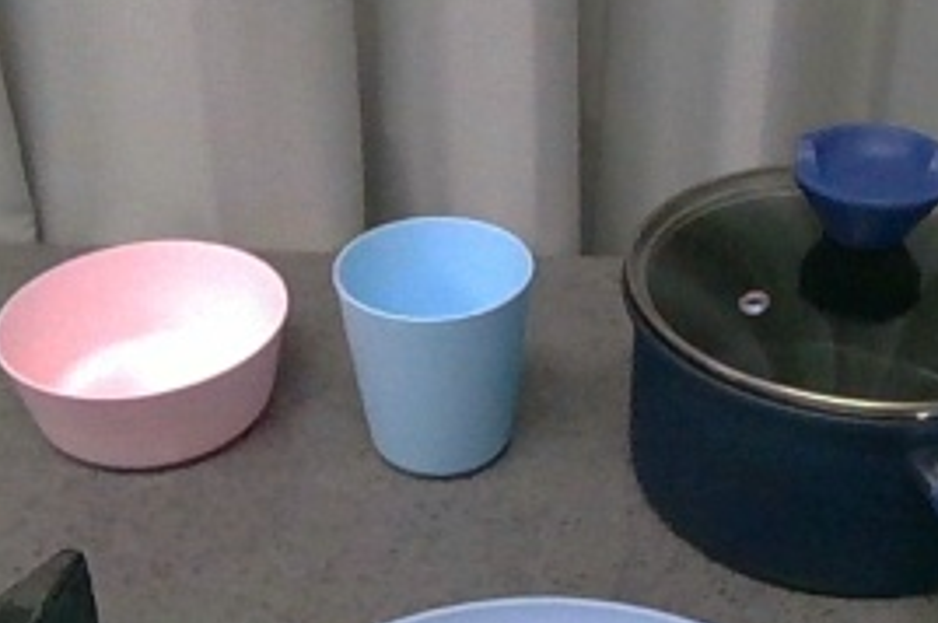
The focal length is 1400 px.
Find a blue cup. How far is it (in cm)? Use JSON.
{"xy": [421, 330], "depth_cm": 51.3}
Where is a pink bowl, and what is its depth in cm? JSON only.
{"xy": [141, 348], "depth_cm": 62.5}
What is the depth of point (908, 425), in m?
0.450
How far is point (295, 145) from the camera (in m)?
0.689
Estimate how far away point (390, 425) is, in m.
0.552
